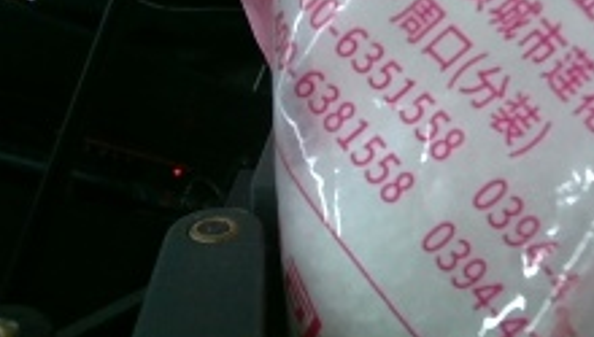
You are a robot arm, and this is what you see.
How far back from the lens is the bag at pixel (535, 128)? 2.4 inches.
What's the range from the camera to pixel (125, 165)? 79.8 inches.
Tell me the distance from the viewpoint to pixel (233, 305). 2.9 inches.
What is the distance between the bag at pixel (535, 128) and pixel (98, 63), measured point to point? 42.8 inches.
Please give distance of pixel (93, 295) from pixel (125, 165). 26.3 inches.
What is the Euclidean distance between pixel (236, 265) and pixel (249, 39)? 78.9 inches.
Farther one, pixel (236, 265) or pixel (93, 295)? Pixel (93, 295).
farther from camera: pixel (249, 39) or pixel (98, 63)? Pixel (249, 39).
